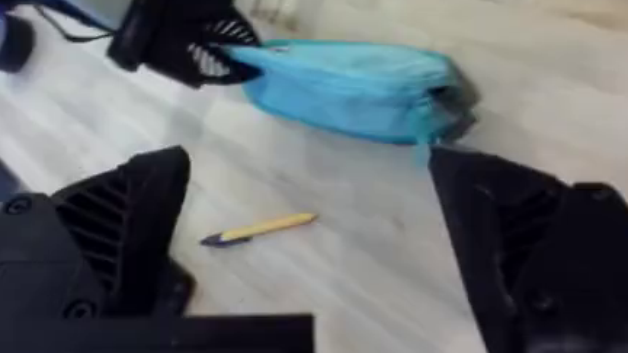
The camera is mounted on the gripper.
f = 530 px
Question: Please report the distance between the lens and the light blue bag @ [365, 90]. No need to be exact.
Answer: 16 in

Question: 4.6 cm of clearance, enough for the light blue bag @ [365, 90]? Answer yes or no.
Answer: no

